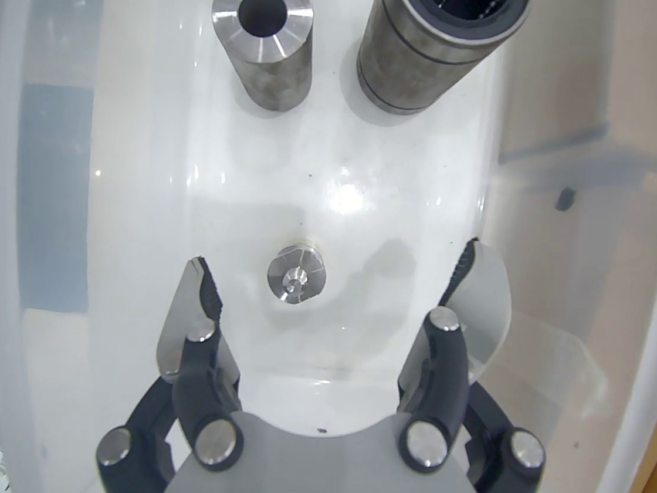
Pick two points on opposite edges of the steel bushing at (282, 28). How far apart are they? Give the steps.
True size: about 3.6 cm
Edges: (228, 57), (313, 13)
Size in pixels = sqrt((313 - 228)^2 + (57 - 13)^2) = 96 px
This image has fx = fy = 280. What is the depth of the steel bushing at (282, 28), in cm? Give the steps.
Depth = focal length * true size / size in pixels = 280 * 3.6 / 96 = 10.5 cm
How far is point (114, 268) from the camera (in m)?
0.158
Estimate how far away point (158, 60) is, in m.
0.144
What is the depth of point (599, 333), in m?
0.095
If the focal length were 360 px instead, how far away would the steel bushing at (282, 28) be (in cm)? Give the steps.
Depth = focal length * true size / size in pixels = 360 * 3.6 / 96 = 13.5 cm
